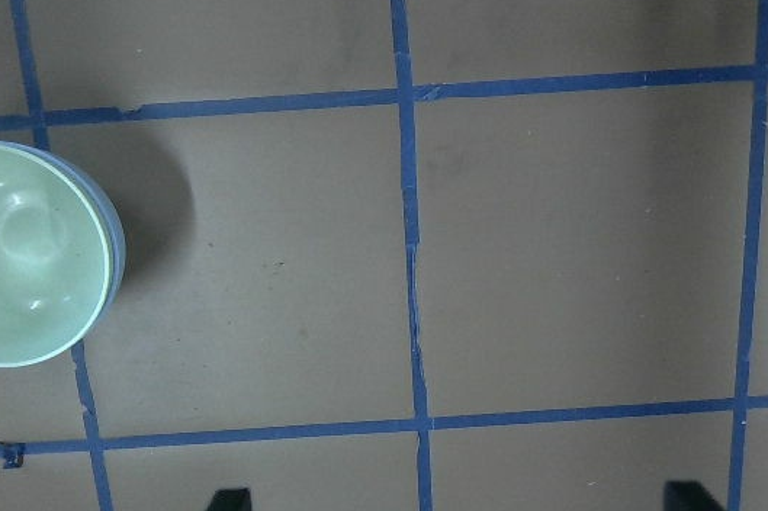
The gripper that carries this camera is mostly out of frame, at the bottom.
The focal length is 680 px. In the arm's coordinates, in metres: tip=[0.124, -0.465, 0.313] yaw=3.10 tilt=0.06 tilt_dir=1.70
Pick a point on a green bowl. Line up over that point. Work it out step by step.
Green bowl: at (28, 241)
Where the gripper would land: (417, 263)
Gap right in the picture ≈ -0.262 m
Gap up in the picture ≈ 0.023 m
Picture right, in the arm's axes = (cos(yaw), sin(yaw)) = (cos(3.10), sin(3.10)) = (-0.999, 0.042)
Picture up, in the arm's axes = (-sin(yaw), cos(yaw)) = (-0.042, -0.999)
Move = gap right × picture right + gap up × picture up = -0.262 × (-0.999, 0.042) + 0.023 × (-0.042, -0.999) = (0.261, -0.034) m
Target = tip + move = (0.124, -0.465) + (0.261, -0.034) = (0.385, -0.499) m
Length of the move = √(0.261² + (-0.034)²) = 0.263 m
Lined up already (within 0.02 m)? 0.263 ≥ 0.02, so no
